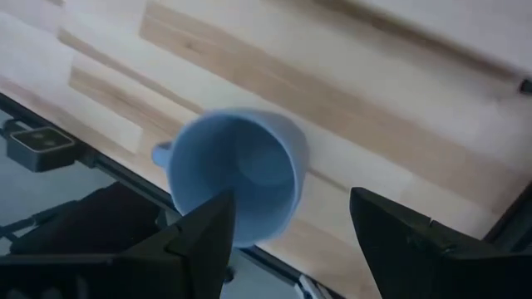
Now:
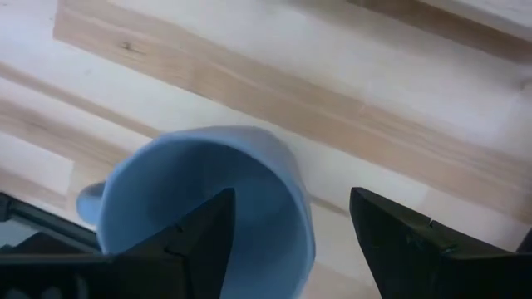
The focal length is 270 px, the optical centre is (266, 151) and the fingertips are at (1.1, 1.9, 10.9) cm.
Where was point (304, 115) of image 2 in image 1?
[318, 108]
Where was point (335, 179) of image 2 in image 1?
[334, 160]
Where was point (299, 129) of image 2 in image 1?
[312, 119]
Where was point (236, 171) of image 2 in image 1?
[261, 147]
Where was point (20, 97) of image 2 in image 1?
[111, 78]
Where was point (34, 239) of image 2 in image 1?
[114, 186]
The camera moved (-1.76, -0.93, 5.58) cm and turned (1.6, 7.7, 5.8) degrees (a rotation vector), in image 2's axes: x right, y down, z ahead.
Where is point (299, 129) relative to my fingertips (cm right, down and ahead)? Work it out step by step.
Same point in image 1: (312, 119)
Lens distortion: small
With the camera's turn undone = (312, 119) rotated by (-1.6, -7.7, -5.8) degrees = (272, 124)
Shift in x = 272 - 299 = -27 px
Pixels from centre = 272 - 266 = 6 px
Depth = (focal length * move right - pixels from centre * move ahead) / shift = (270 * (-1.76) - 6 * 5.58) / (-27) = (-475.2 - 33.48) / (-27) = -508.68 / (-27) = 18.8 cm
Right of the camera = (x - centre x) * depth / focal length = (299 - 266) * 18.8 / 270 = 2.3 cm
Down from the camera = (y - centre y) * depth / focal length = (129 - 151) * 18.8 / 270 = -1.5 cm
Offset = (right, down, depth) - fingertips = (2.3, -1.5, 18.8) - (1.1, 1.9, 10.9) = (1.2, -3.4, 7.9) cm
Between the fingers? no
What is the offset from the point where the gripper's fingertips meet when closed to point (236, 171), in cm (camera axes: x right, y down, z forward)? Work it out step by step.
Same point in image 1: (261, 147)
Lens distortion: small
With the camera's turn undone = (261, 147) rotated by (-1.6, -7.7, -5.8) degrees = (224, 157)
Shift in y = 157 - 171 = -14 px
Pixels from centre = 157 - 151 = 6 px
Depth = (focal length * move down - pixels from centre * move ahead) / shift = (270 * (-0.93) - 6 * 5.58) / (-14) = (-251.1 - 33.48) / (-14) = -284.58 / (-14) = 20.3 cm
Right of the camera = (x - centre x) * depth / focal length = (236 - 266) * 20.3 / 270 = -2.3 cm
Down from the camera = (y - centre y) * depth / focal length = (171 - 151) * 20.3 / 270 = 1.5 cm
Offset = (right, down, depth) - fingertips = (-2.3, 1.5, 20.3) - (1.1, 1.9, 10.9) = (-3.4, -0.4, 9.4) cm
Between the fingers? no
